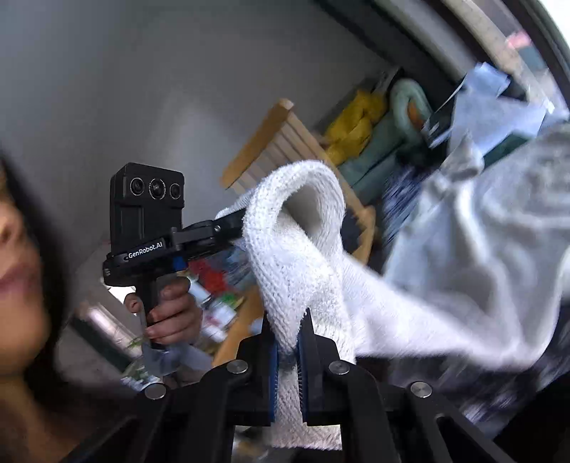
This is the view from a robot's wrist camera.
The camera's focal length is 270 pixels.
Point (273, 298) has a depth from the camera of 3.4 inches.
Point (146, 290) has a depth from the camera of 7.8 inches.
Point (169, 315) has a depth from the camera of 8.0 inches.
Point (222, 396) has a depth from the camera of 2.1 inches.
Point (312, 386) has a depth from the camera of 2.4 inches.
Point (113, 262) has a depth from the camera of 6.9 inches.
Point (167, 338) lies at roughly 7.9 inches from the camera.
